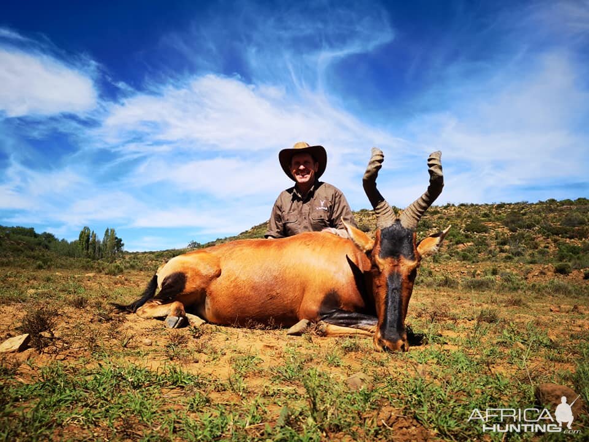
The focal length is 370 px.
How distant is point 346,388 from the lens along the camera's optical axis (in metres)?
2.81

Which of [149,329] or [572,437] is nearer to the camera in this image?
[572,437]

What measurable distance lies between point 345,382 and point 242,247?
3007 millimetres

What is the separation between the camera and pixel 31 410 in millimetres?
2299

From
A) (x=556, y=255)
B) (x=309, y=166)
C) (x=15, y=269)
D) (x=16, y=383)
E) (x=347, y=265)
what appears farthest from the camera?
(x=556, y=255)

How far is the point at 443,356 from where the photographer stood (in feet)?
12.0

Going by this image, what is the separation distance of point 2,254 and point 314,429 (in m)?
21.2

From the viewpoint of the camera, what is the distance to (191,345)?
3.97m

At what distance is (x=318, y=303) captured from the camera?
4.84 meters

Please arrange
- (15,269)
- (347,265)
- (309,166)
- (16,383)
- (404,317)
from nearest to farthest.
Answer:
(16,383) → (404,317) → (347,265) → (309,166) → (15,269)

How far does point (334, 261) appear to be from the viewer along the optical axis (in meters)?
4.98

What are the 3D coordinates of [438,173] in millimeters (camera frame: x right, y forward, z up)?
(1641, 4168, 540)

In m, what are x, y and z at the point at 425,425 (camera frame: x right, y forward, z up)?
(0.83, 2.32, -1.29)

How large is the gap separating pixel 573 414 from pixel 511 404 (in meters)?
0.35

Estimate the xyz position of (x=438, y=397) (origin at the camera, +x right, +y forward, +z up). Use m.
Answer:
(1.04, 2.65, -1.28)

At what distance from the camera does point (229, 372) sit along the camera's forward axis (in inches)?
123

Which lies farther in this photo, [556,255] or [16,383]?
[556,255]

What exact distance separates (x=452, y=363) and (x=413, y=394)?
3.17 feet

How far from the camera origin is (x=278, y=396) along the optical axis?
8.88ft

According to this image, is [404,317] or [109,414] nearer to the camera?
[109,414]

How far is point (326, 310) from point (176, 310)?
211 centimetres

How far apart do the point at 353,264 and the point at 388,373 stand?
6.06 feet

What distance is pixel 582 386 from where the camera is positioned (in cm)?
281
